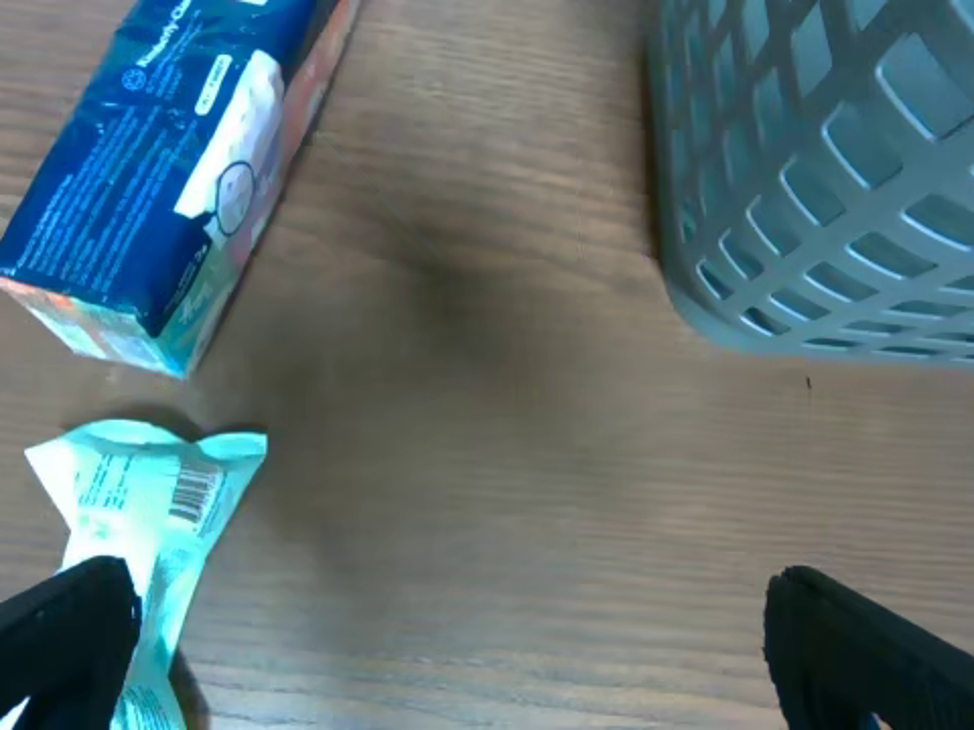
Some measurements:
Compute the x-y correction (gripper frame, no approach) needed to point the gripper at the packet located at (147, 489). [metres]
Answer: Left: 0.100 m and down: 0.061 m
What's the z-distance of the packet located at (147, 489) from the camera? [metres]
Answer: 0.218 m
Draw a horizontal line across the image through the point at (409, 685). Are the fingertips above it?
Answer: Yes
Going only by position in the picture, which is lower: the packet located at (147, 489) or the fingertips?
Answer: The fingertips
